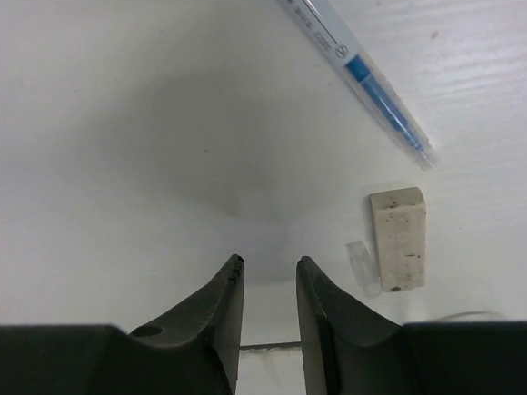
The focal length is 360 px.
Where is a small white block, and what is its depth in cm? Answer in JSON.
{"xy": [398, 209], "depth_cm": 14.7}
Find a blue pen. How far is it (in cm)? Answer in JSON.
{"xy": [311, 9], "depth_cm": 10.5}
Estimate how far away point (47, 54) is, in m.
0.12
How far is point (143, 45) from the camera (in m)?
0.12
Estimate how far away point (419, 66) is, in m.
0.12
